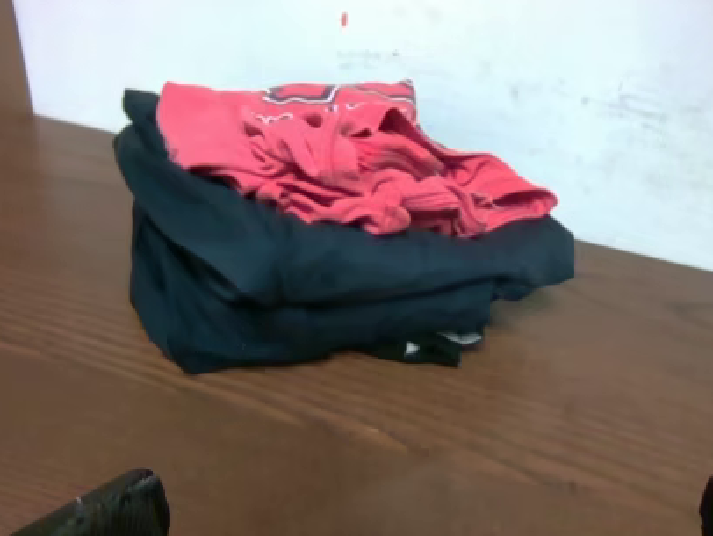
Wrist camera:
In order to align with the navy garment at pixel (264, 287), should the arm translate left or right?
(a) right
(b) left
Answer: b
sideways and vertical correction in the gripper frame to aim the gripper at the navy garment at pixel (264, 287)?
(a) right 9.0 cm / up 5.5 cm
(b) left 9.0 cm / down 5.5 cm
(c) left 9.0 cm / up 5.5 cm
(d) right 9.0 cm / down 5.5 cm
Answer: b
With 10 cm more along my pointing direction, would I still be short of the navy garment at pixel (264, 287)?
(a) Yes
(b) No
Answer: a
